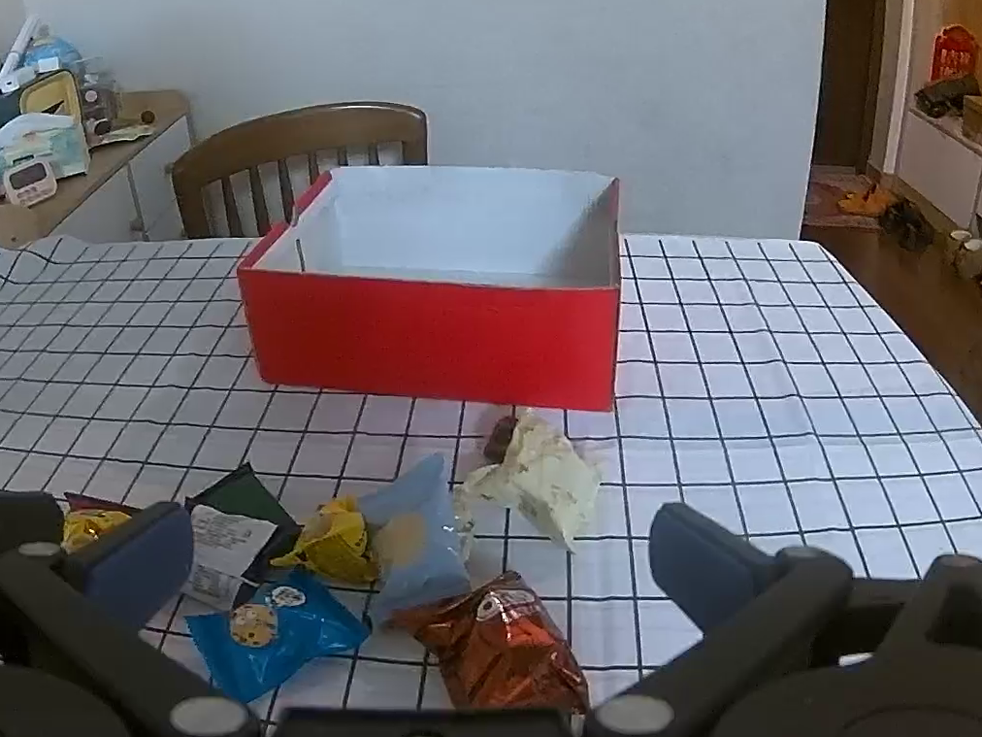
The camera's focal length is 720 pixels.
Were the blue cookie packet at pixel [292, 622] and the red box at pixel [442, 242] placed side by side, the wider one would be the red box.
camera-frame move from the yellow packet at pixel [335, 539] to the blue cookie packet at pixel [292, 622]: 1.9 cm to the left, 3.5 cm down and 4.0 cm back
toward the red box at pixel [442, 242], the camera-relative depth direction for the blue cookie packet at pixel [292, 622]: farther
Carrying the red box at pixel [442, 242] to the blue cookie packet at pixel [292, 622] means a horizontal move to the left in the frame.
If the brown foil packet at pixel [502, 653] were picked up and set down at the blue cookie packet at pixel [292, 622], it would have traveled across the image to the left.
